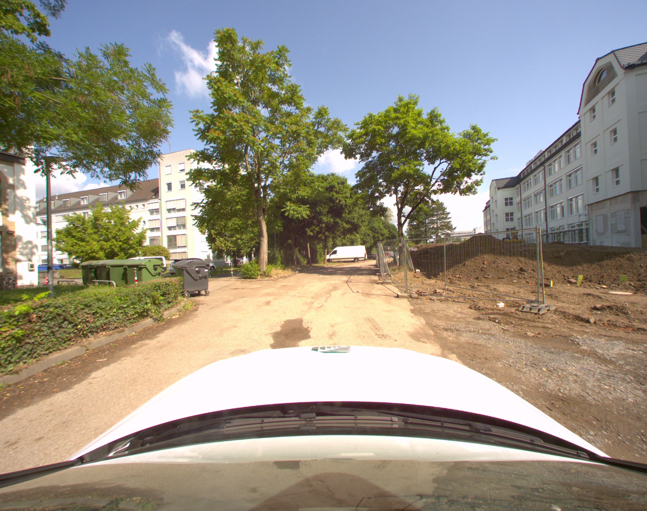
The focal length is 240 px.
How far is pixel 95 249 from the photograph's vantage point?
90.2 feet

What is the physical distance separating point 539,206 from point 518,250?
166 feet

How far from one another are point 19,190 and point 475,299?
81.2 feet

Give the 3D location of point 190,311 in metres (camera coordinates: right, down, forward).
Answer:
(-3.84, 1.57, 6.77)

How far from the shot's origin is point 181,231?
42759 millimetres

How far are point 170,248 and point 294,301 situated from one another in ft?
146

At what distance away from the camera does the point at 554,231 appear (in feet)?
145

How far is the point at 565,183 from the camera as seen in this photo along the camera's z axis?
39.2m

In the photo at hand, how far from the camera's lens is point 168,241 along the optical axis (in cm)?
4355

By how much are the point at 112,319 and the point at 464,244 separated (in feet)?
48.5

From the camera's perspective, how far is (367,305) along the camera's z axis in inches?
280

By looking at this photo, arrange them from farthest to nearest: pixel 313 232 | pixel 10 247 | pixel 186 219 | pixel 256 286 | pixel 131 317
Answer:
pixel 186 219 → pixel 313 232 → pixel 10 247 → pixel 256 286 → pixel 131 317

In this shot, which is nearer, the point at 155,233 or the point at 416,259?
the point at 416,259

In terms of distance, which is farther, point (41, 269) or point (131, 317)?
point (41, 269)

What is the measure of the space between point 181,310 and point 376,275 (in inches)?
422

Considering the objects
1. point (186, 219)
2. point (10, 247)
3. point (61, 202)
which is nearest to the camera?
point (10, 247)

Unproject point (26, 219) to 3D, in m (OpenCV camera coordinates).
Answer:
(-18.47, -2.11, 14.83)

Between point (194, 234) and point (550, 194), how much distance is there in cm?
6494

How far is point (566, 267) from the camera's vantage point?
1010cm

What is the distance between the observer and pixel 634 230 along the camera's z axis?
72.9 feet

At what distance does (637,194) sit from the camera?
22.1 meters

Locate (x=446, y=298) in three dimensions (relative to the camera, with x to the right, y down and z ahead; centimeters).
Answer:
(374, 137, 763)

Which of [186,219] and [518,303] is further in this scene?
[186,219]
